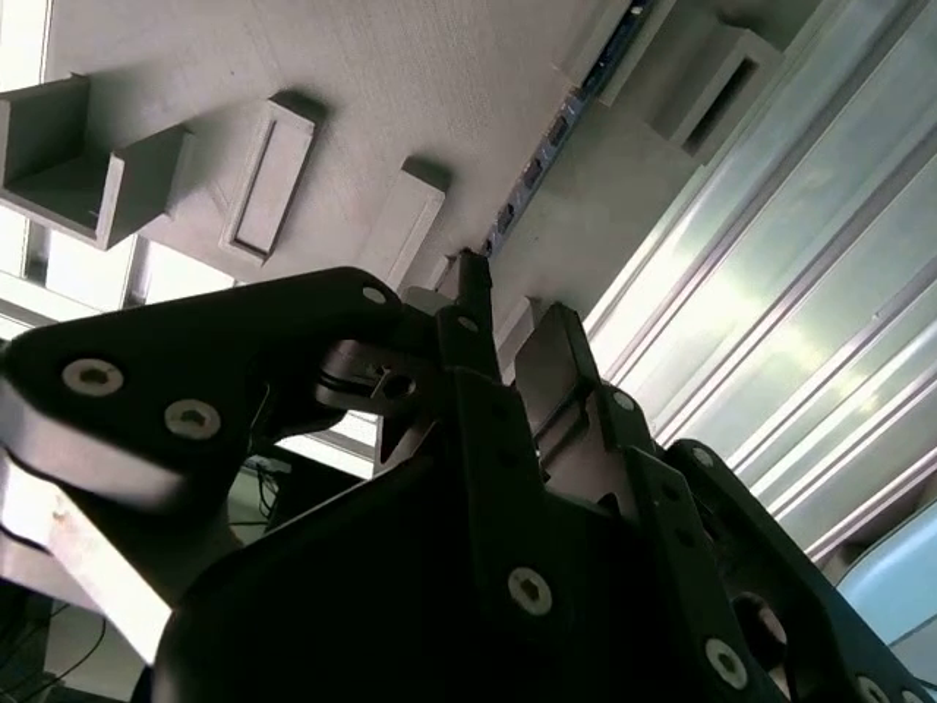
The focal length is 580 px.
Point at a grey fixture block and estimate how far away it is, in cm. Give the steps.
Position in the image: (281, 147)
Edge pixels: (242, 258), (299, 96)
Span in the image = √((299 - 242)² + (258 - 96)²) = 172 px
Actual span ≈ 6.0 cm
Depth = focal length × actual span / span in the image = 580 × 6.0 / 172 = 20.2 cm
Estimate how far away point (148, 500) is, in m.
0.068
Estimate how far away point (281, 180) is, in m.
0.197
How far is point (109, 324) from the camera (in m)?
0.078
